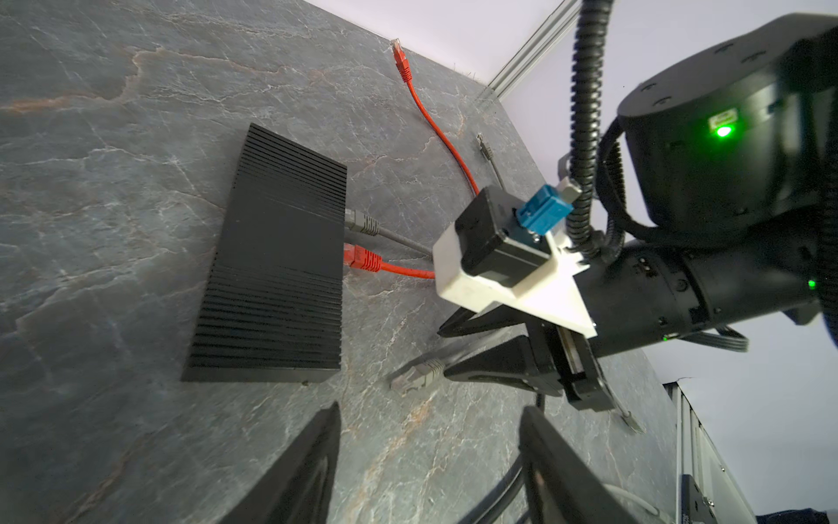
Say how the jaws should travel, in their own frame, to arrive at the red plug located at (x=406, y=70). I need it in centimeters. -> left: 1.7 centimeters / up: 11.8 centimeters / forward: 35.4 centimeters
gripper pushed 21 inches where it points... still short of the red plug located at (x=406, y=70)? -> no
